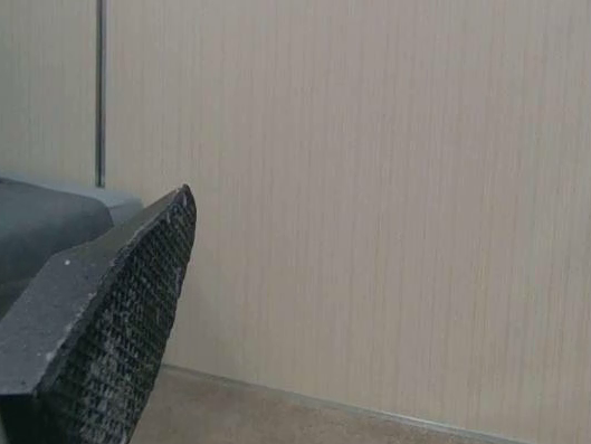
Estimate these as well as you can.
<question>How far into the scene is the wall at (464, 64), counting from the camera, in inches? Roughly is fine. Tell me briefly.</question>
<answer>It's roughly 34 inches from the lens.</answer>
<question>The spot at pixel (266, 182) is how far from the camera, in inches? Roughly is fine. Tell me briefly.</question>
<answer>Maybe 41 inches.</answer>
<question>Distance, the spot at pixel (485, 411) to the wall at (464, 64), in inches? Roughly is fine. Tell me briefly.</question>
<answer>Estimated: 18 inches.</answer>
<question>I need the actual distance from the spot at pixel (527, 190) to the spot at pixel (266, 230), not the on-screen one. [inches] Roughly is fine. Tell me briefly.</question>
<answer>About 19 inches apart.</answer>
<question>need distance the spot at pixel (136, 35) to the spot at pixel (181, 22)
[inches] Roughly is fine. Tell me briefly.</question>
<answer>It comes to 4 inches.</answer>
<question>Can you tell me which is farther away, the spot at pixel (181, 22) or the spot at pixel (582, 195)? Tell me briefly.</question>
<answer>I think the spot at pixel (181, 22).</answer>
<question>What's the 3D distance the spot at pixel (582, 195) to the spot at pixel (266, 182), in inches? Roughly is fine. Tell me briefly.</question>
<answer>I'd say 22 inches.</answer>
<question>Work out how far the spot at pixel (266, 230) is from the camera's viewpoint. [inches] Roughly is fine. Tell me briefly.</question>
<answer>42 inches from the camera.</answer>
